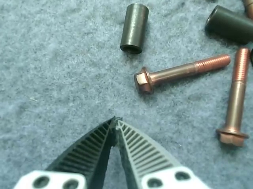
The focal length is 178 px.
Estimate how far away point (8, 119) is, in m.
0.143
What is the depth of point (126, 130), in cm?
11.4
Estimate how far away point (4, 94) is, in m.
0.146
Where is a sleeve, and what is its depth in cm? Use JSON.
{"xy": [134, 28], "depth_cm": 13.3}
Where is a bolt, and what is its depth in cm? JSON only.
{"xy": [180, 72], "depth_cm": 13.3}
